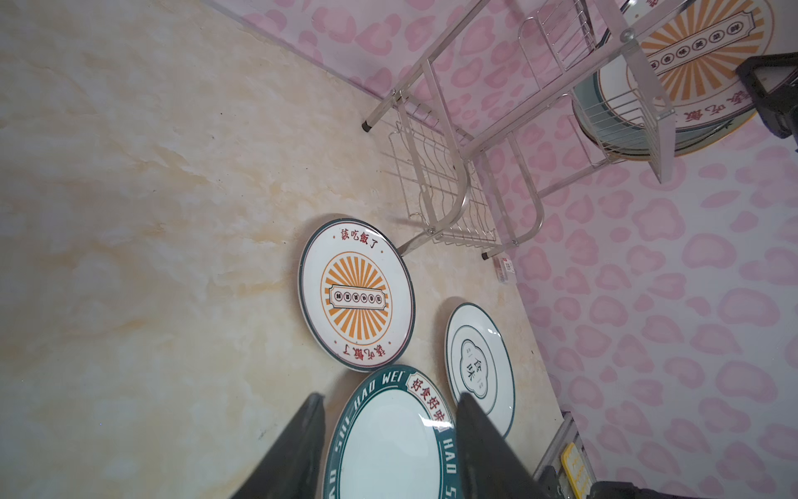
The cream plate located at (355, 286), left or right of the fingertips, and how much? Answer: 3.9 cm left.
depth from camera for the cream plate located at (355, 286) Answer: 36.2 cm.
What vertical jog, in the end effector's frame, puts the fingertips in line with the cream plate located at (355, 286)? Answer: 11.5 cm down.
